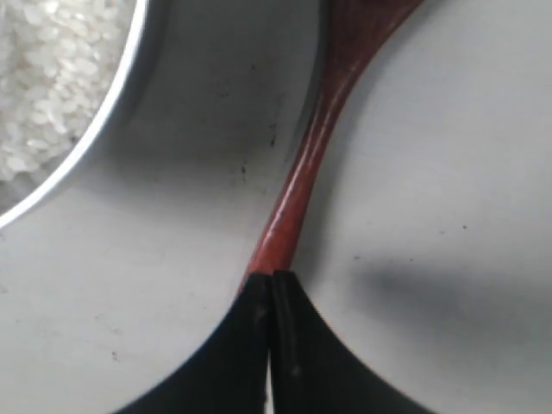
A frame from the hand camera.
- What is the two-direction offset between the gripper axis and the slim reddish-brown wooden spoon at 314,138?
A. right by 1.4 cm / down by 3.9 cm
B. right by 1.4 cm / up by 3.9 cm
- B. right by 1.4 cm / up by 3.9 cm
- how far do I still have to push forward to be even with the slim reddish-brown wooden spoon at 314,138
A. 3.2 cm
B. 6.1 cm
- A. 3.2 cm
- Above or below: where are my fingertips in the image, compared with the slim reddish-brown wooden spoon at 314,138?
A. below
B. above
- A. below
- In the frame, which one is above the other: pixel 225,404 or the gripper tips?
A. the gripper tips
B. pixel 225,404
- A. the gripper tips
